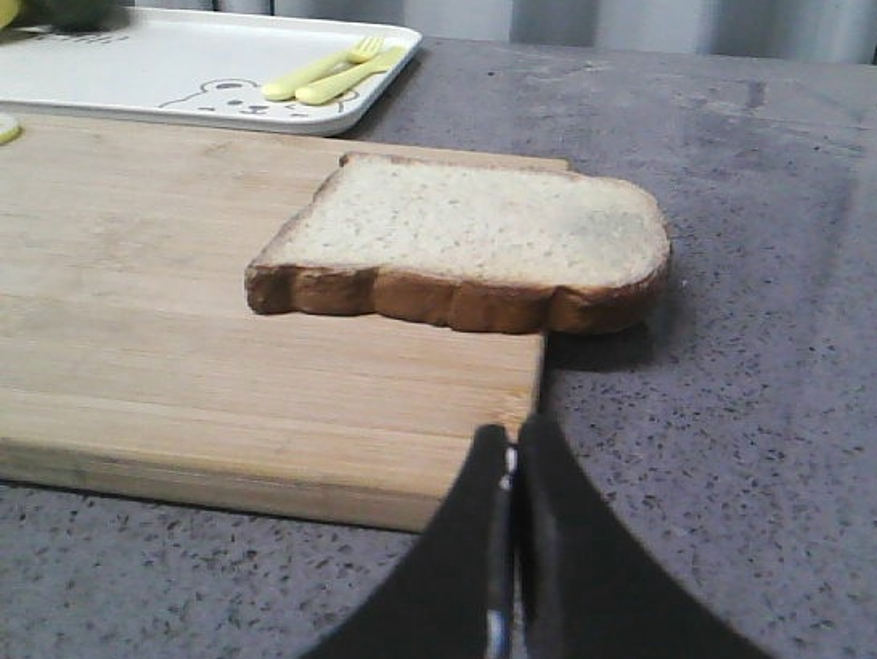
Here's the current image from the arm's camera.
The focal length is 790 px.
The bread at (426,241) lies ahead of the gripper tips, along the gripper axis, by 6.4 in.
The arm's lateral step to align the jaws with the bread at (426,241) is 1.3 in left.
